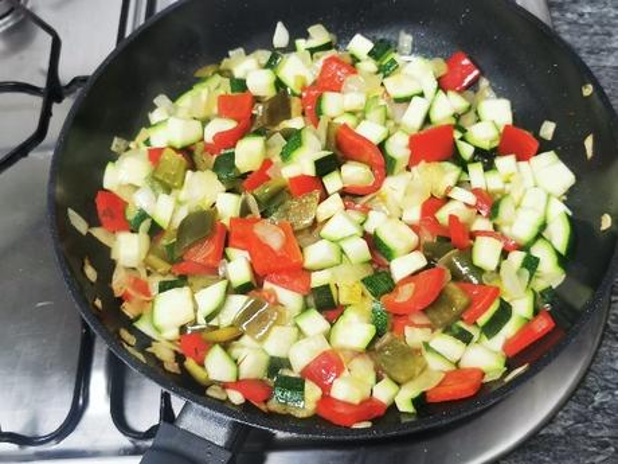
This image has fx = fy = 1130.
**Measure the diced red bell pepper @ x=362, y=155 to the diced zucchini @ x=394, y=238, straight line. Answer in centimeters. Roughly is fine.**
6 centimeters

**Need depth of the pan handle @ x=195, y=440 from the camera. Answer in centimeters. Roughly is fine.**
47 centimeters

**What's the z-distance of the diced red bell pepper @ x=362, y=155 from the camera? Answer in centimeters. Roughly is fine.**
58 centimeters

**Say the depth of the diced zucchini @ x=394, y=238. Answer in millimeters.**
543 millimeters

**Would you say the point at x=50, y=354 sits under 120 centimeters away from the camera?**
yes

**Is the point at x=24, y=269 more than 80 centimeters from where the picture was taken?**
no

